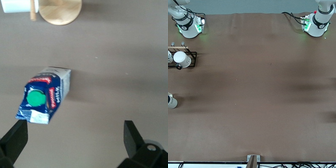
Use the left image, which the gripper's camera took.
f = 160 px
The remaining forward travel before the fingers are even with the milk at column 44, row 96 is 16 centimeters.
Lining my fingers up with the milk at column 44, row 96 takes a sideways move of 7 centimeters left.
